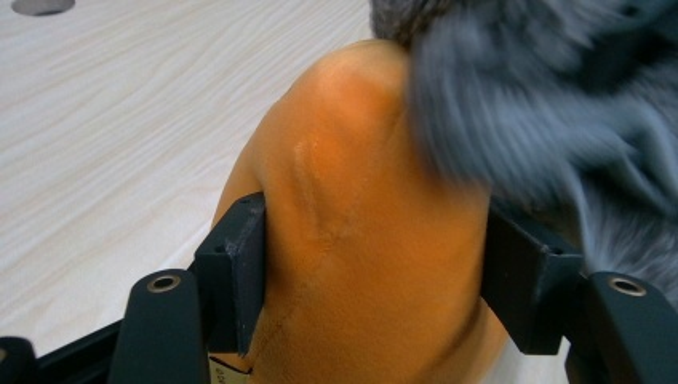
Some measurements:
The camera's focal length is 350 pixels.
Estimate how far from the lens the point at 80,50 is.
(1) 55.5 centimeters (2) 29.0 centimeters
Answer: 2
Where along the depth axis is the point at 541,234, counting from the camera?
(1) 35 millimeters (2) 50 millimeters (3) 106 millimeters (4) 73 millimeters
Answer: 4
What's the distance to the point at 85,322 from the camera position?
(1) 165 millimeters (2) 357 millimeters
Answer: 1
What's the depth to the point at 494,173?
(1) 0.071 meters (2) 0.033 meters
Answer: 1
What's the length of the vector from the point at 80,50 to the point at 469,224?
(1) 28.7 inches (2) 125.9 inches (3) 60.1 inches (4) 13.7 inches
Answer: 4
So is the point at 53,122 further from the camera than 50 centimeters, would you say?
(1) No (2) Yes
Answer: 1
